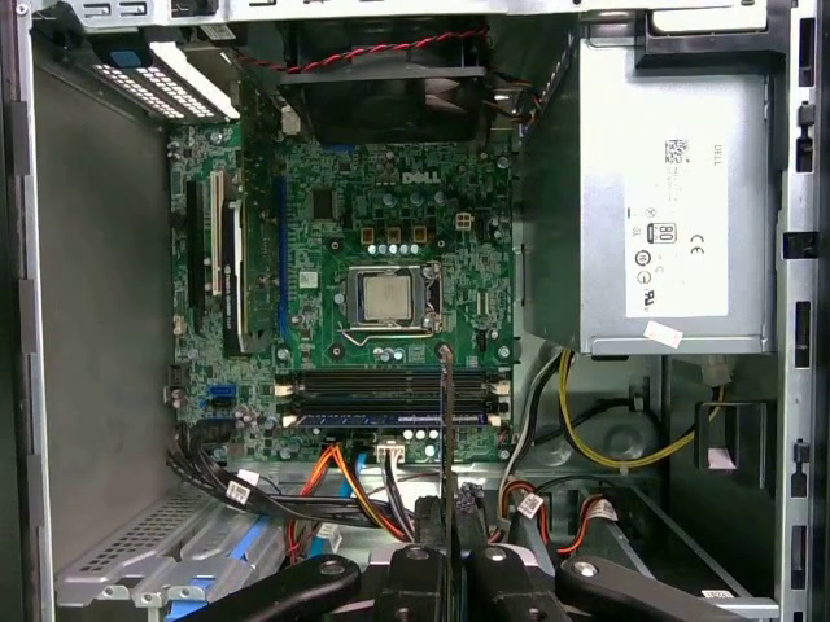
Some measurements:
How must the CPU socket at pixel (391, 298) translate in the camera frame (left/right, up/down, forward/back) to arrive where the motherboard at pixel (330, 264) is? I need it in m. left by 0.043, then up by 0.024, then forward by 0.007
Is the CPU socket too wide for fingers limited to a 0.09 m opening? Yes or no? No
